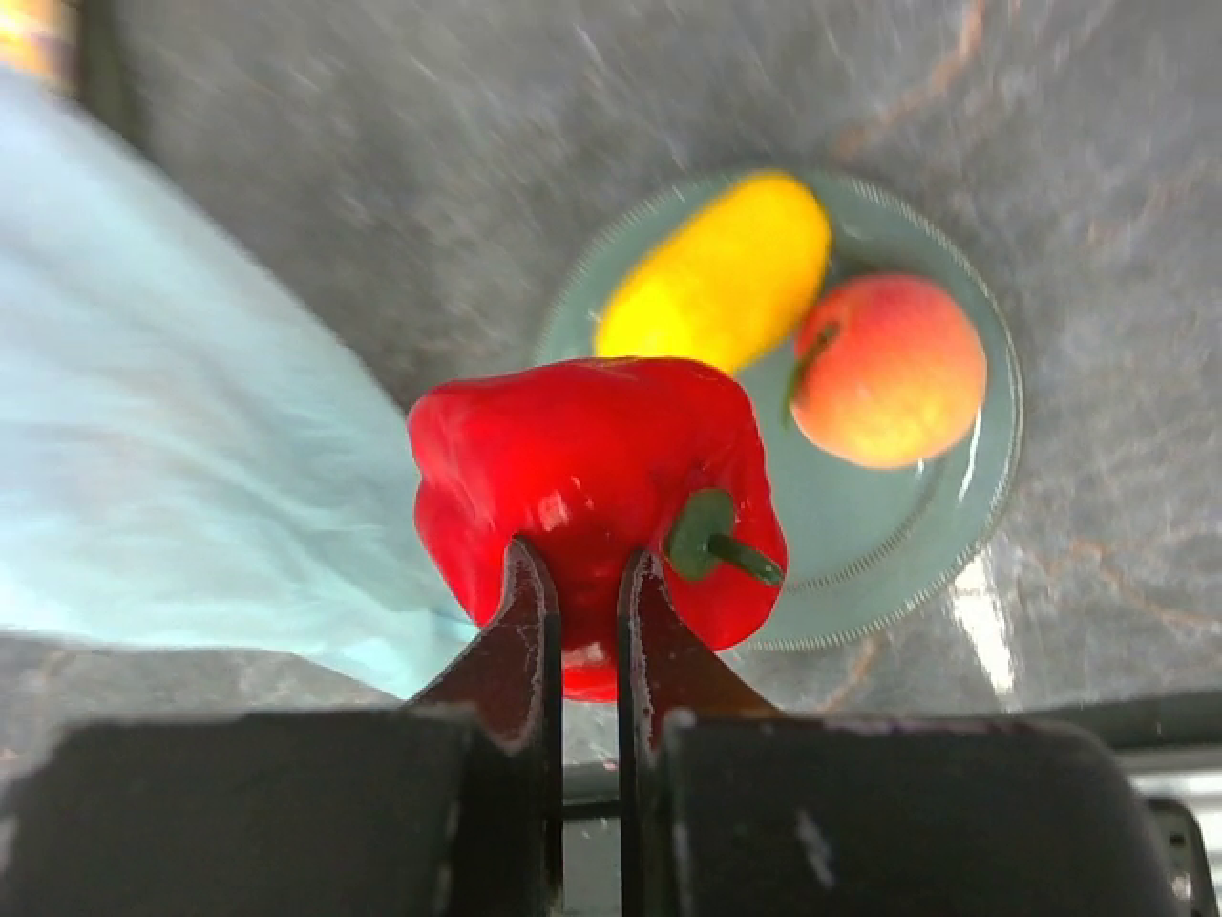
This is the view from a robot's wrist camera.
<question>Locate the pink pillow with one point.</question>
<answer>not found</answer>
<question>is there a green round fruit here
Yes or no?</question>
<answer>no</answer>
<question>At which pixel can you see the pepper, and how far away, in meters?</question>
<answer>(575, 478), 0.137 m</answer>
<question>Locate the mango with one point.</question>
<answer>(716, 277)</answer>
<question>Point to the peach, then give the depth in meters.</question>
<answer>(888, 371), 0.261 m</answer>
